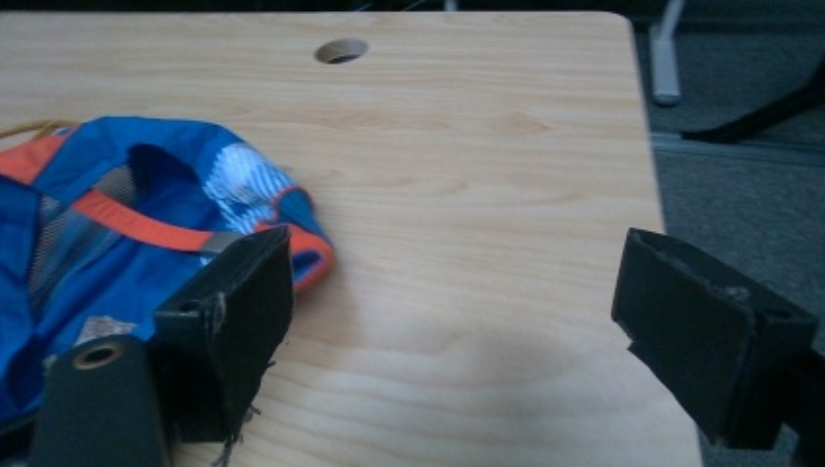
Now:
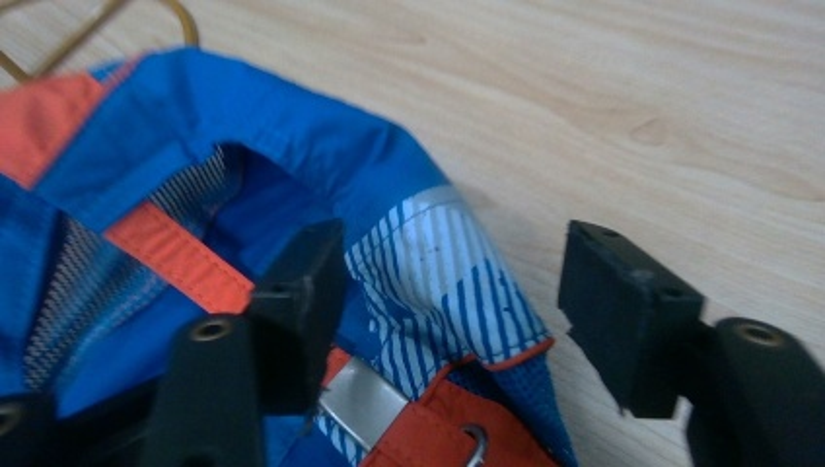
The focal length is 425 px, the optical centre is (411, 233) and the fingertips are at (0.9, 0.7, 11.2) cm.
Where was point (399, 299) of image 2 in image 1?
[233, 195]
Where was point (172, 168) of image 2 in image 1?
[105, 171]
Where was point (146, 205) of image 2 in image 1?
[93, 190]
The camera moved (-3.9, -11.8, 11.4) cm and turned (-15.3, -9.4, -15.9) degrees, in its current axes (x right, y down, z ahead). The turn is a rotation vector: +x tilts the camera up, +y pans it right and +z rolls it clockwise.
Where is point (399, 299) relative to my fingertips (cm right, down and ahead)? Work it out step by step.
Match in image 1: (233, 195)
Lens distortion: small
Corrected for the turn = (233, 195) rotated by (15.3, 9.4, 15.9) degrees = (333, 41)
Shift in y = 41 − 299 = -258 px
Pixels from centre = 41 − 233 = -192 px
Depth = (focal length × move down − pixels from centre × move ahead) / shift = (425 × (-11.8) − (-192) × 11.4) / (-258) = (-5015 − (-2188.8)) / (-258) = -2826.2 / (-258) = 11.0 cm
Right of the camera = (x − centre x) × depth / focal length = (399 − 411) × 11.0 / 425 = -0.3 cm
Down from the camera = (y − centre y) × depth / focal length = (299 − 233) × 11.0 / 425 = 1.7 cm
From the fingertips = (right, down, depth) − fingertips = (-0.3, 1.7, 11.0) − (0.9, 0.7, 11.2) = (-1.2, 1.0, -0.2) cm
If I closed now, would that point be between the fingertips? yes
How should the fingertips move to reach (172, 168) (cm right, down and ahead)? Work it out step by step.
Match in image 1: (105, 171)
Lens distortion: small
Corrected for the turn = (105, 171) rotated by (15.3, 9.4, 15.9) degrees = (219, -14)
Shift in y = -14 − 168 = -182 px
Pixels from centre = -14 − 233 = -247 px
Depth = (focal length × move down − pixels from centre × move ahead) / shift = (425 × (-11.8) − (-247) × 11.4) / (-182) = (-5015 − (-2815.8)) / (-182) = -2199.2 / (-182) = 12.1 cm
Right of the camera = (x − centre x) × depth / focal length = (172 − 411) × 12.1 / 425 = -6.8 cm
Down from the camera = (y − centre y) × depth / focal length = (168 − 233) × 12.1 / 425 = -1.9 cm
From the fingertips = (right, down, depth) − fingertips = (-6.8, -1.9, 12.1) − (0.9, 0.7, 11.2) = (-7.7, -2.6, 0.9) cm
If I closed now, would that point be between the fingertips? no
